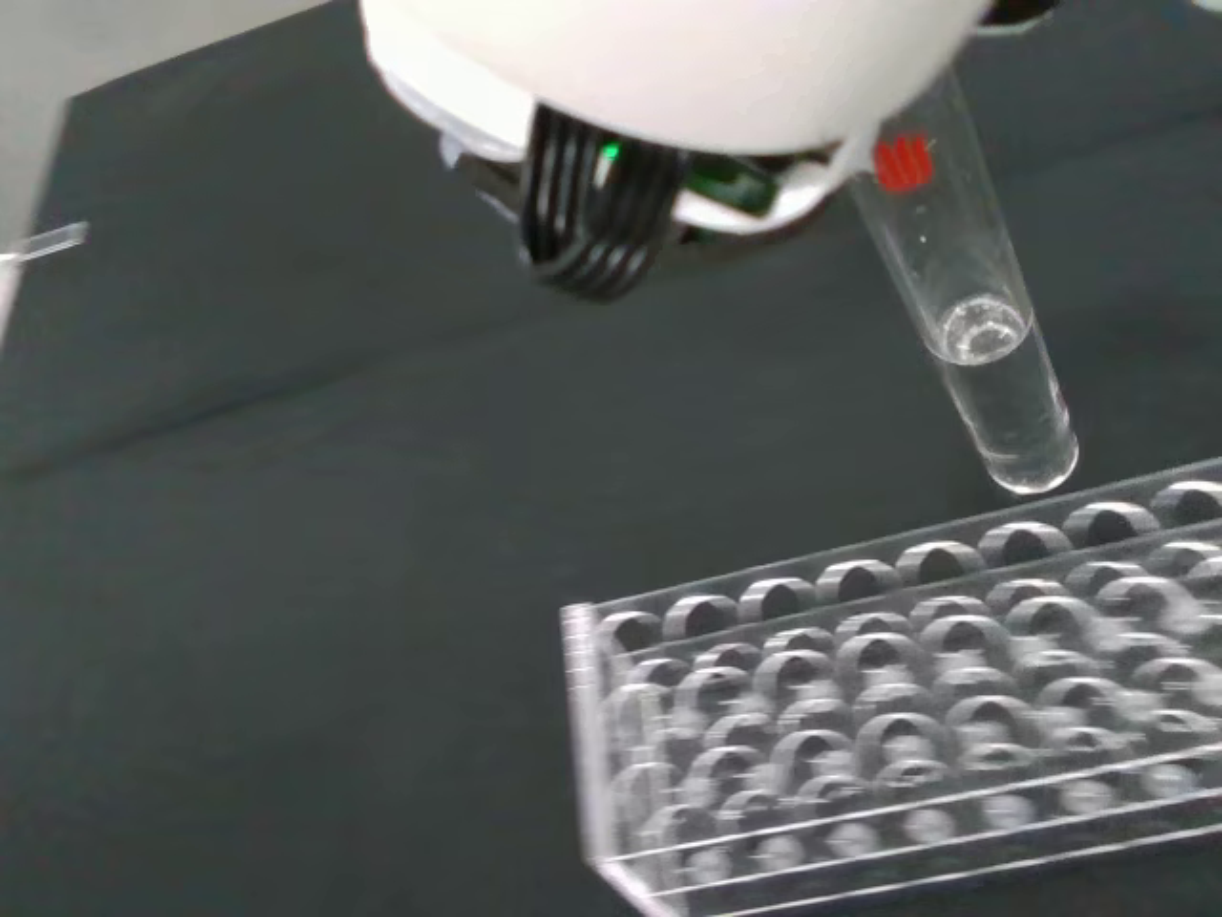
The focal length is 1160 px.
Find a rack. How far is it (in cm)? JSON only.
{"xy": [917, 705], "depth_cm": 37.8}
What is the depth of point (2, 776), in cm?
49.1
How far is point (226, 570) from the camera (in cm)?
51.5
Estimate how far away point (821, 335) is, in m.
0.485
